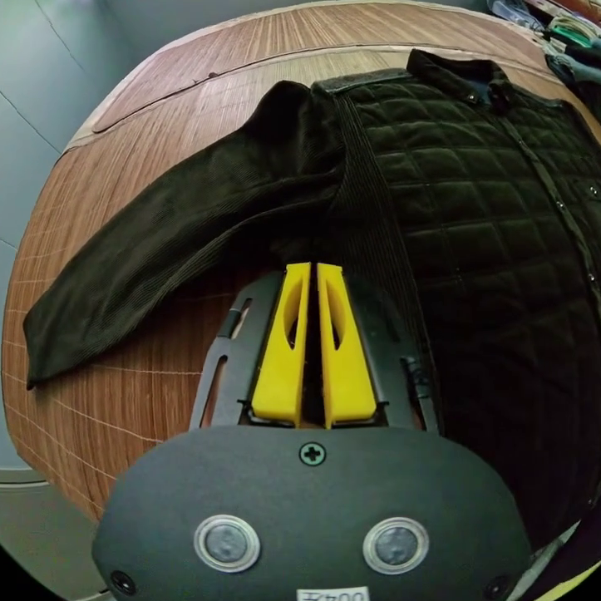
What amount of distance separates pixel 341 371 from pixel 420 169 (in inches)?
7.72

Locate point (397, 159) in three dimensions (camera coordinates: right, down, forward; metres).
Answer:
(0.091, -0.130, 0.181)

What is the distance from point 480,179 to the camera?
162mm

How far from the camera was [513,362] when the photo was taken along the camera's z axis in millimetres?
126

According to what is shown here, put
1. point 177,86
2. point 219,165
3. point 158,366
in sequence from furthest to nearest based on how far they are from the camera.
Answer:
point 177,86
point 219,165
point 158,366

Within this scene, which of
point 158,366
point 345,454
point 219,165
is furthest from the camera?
point 219,165

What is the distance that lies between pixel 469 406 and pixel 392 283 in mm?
104

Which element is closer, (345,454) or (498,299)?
(345,454)

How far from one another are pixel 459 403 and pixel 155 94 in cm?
75.1

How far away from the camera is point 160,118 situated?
0.305m

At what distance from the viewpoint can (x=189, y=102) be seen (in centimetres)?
29.8

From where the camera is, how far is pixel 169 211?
8.72 inches

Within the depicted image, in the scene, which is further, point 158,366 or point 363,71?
point 363,71

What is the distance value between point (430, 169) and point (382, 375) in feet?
0.647

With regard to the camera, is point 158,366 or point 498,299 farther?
point 158,366

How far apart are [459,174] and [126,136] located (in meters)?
0.564

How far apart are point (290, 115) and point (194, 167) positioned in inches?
4.95

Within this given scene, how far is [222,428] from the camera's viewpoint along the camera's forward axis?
5.5 cm

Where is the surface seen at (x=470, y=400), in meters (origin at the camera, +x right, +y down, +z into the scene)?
(0.115, 0.073, 0.129)

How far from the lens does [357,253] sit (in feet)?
0.536

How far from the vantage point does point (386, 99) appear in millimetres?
199

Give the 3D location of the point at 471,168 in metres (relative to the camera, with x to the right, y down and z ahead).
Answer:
(0.168, -0.125, 0.166)

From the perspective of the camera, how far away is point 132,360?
198 millimetres
